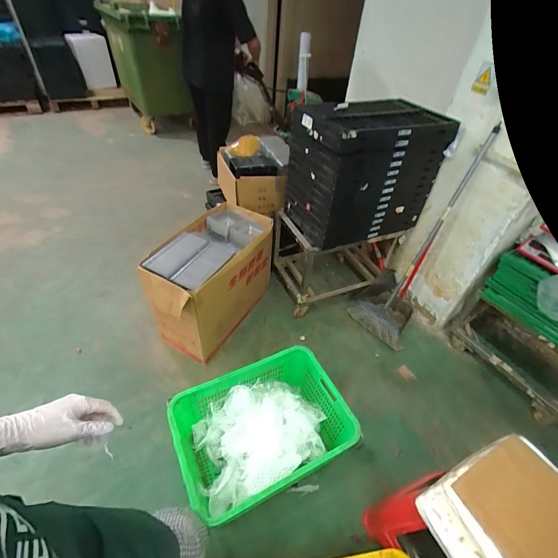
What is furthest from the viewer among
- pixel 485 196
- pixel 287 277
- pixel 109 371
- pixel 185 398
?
pixel 287 277

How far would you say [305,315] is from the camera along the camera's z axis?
69.68 inches

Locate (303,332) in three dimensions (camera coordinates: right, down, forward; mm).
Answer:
(132, 285, 1660)

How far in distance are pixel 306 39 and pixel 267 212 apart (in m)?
1.45

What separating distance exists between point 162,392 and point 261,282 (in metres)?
0.72

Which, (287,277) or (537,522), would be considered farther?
(287,277)

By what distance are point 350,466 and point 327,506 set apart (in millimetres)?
151

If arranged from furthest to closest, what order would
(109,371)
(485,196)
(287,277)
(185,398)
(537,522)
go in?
(287,277)
(109,371)
(485,196)
(185,398)
(537,522)

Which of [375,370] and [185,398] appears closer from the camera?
[185,398]

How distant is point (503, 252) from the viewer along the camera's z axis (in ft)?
4.56

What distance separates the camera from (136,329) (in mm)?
1611

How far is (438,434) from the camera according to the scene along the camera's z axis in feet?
4.26

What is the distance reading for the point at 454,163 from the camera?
1.39 m

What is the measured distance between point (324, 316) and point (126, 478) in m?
1.14

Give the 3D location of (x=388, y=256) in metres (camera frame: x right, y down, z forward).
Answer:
(0.641, -0.131, 1.826)

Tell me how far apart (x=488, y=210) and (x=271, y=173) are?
1173mm

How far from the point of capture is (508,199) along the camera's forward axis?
1247 millimetres

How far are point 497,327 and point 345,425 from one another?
1.23 metres

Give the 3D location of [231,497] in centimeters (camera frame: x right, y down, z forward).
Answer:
(-15.8, 71.8, 102.9)

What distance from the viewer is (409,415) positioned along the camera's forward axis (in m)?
1.38

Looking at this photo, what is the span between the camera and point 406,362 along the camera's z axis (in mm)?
1572

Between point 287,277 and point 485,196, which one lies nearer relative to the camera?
point 485,196

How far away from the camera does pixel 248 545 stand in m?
1.05
